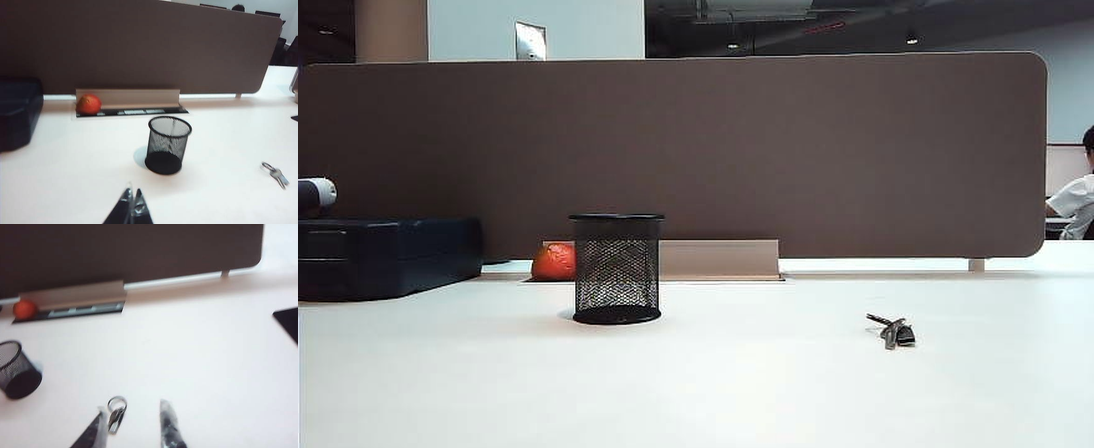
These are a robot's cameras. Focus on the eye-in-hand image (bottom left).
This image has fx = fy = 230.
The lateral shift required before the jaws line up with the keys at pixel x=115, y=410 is 2.8 inches left.
